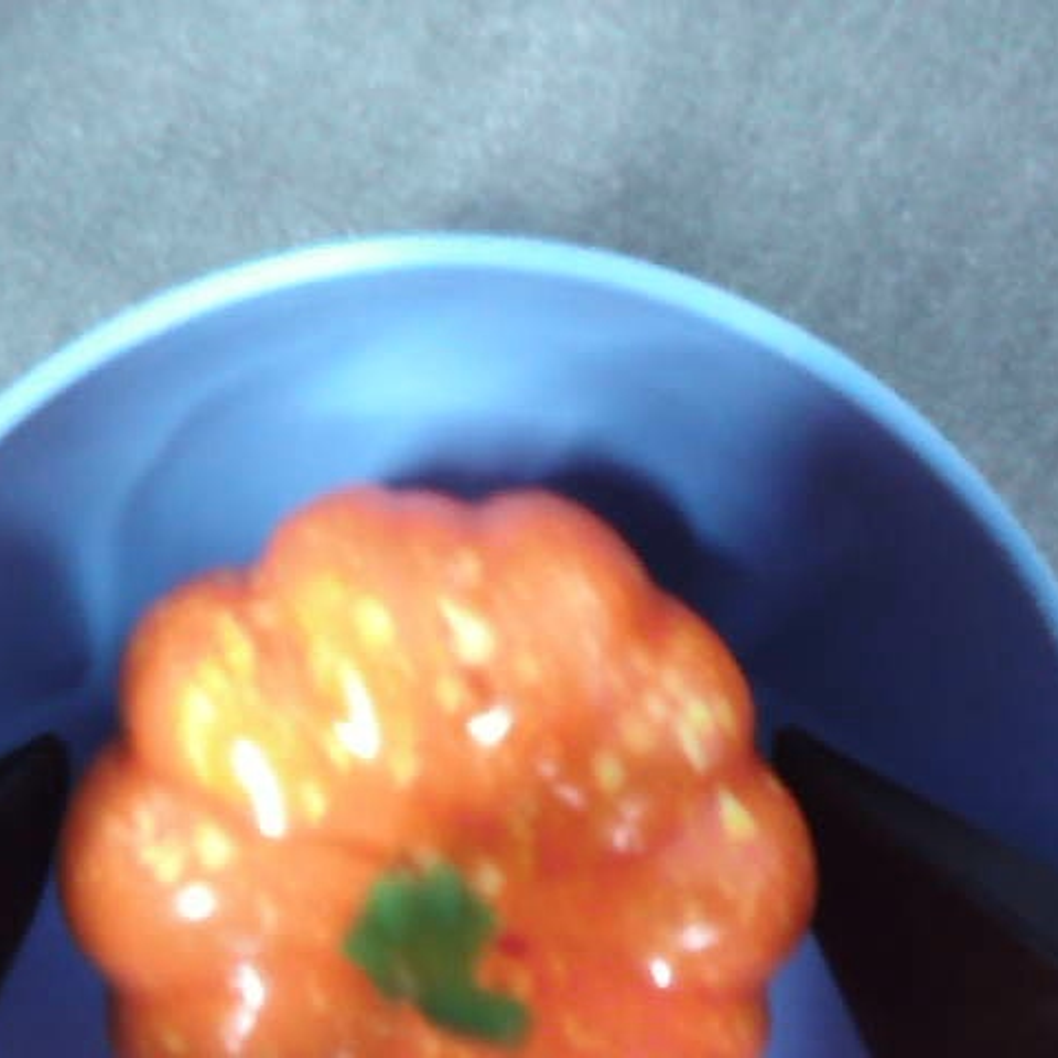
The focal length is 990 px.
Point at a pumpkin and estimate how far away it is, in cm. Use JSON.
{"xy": [435, 772], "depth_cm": 9.4}
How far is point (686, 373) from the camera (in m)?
0.114
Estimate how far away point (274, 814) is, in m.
0.093
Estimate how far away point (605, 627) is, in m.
0.099
